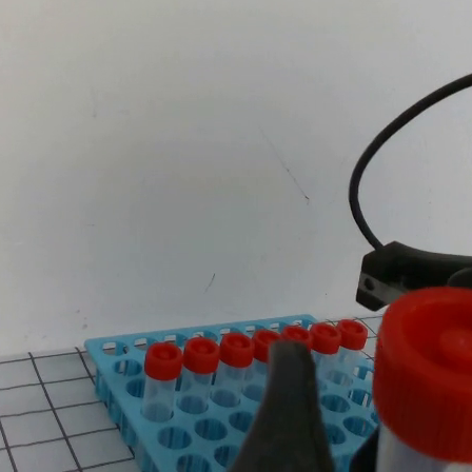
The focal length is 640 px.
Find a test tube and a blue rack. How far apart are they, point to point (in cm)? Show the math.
Test tube: at (163, 360), depth ≈ 53.3 cm
Blue rack: at (194, 443), depth ≈ 53.2 cm
Offset in the image plane ≈ 7.2 cm
Depth offset = 53.3 - 53.2 = 0.1 cm
Straight-line distance = √(offset in the image plane² + depth offset²) = √(7.2² + 0.1²) = 7.2 cm
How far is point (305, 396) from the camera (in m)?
0.090
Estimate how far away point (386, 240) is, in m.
0.869
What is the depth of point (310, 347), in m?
0.599
